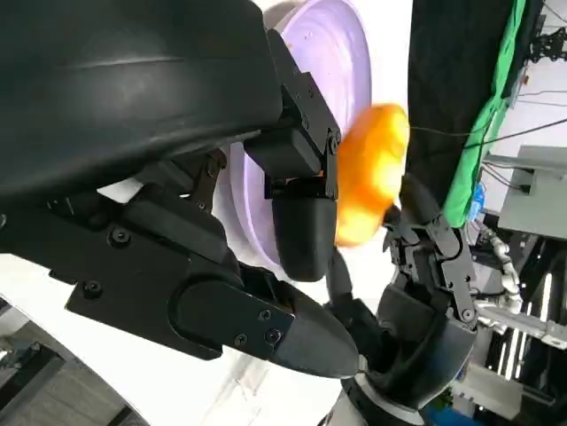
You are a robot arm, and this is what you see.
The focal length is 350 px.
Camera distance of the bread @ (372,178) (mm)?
About 213 mm
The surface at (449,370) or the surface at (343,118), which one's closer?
The surface at (449,370)
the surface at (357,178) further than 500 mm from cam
No
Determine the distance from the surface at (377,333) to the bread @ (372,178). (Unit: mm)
About 97 mm
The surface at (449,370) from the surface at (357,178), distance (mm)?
About 119 mm
